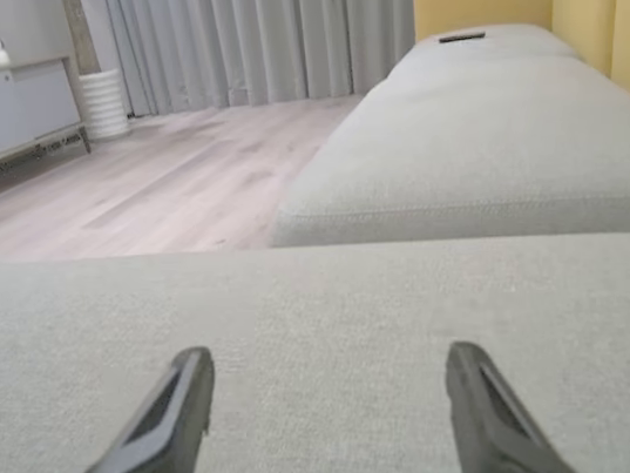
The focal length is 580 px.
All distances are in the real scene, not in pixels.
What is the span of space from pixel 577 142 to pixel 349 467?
0.622 metres

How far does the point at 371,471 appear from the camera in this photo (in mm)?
227

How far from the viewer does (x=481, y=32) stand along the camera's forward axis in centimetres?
211.7

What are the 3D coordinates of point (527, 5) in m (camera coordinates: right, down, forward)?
(0.934, -1.007, 2.676)

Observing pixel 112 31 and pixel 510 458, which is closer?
pixel 510 458

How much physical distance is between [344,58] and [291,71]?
1.184ft

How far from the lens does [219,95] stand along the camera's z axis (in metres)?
4.169

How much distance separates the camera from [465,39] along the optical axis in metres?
2.056

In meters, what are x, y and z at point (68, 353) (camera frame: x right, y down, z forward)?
(-0.155, 0.074, 0.358)

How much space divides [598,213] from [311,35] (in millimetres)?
3499

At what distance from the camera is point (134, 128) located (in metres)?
3.854

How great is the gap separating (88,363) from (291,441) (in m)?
0.157

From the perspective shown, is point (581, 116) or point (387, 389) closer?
point (387, 389)

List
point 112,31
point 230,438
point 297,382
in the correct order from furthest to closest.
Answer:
point 112,31 → point 297,382 → point 230,438

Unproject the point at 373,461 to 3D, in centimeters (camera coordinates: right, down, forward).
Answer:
(2.5, 9.4, 23.1)

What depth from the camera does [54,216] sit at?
2177 millimetres

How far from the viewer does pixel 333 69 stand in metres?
3.919

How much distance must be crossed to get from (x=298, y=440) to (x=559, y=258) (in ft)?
0.783

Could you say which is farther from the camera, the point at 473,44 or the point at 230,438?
the point at 473,44

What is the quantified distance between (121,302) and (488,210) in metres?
0.414

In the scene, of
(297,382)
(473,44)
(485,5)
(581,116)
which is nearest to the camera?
(297,382)

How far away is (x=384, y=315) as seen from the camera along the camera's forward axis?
34.1cm

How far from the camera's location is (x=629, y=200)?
619 millimetres
